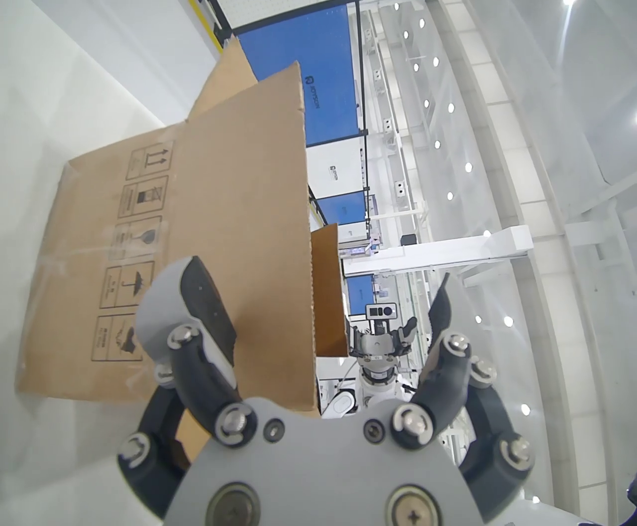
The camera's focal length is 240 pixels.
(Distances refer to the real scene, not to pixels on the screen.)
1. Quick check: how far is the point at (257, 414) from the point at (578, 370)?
Looks like 18.9 feet.
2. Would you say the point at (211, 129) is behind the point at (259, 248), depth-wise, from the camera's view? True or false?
true
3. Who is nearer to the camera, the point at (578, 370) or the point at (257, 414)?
Should be the point at (257, 414).
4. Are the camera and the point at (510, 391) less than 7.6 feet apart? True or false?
false
